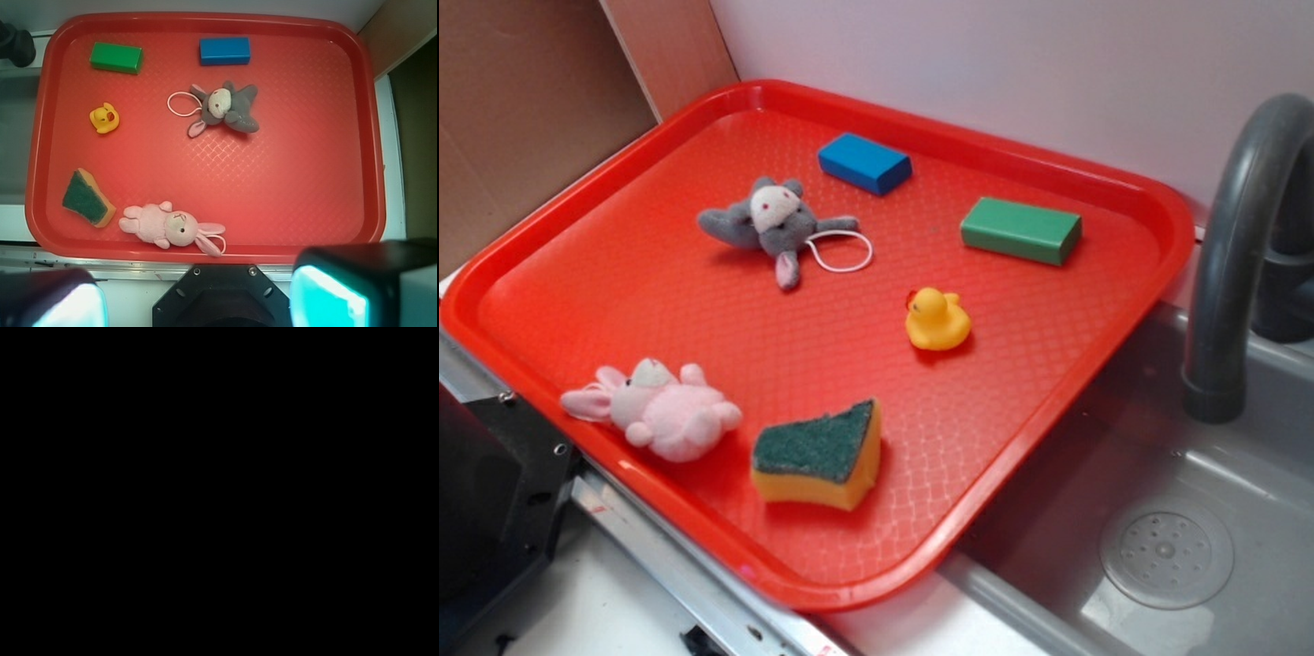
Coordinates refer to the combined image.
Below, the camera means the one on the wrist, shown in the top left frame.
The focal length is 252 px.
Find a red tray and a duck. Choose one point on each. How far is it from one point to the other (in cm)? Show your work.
Red tray: pixel (349, 134), depth ~ 30.1 cm
Duck: pixel (104, 119), depth ~ 28.4 cm
Gap in the image plane ~ 29.4 cm
Depth gap = 30.1 - 28.4 = 1.7 cm
Total distance = sqrt(gap in the image plane**2 + depth gap**2) = sqrt(29.4**2 + 1.7**2) = 29.4 cm
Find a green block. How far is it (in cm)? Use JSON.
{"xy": [114, 58], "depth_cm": 29.9}
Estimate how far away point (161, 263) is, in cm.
28.5
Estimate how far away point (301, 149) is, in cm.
29.8
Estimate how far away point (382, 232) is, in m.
0.280
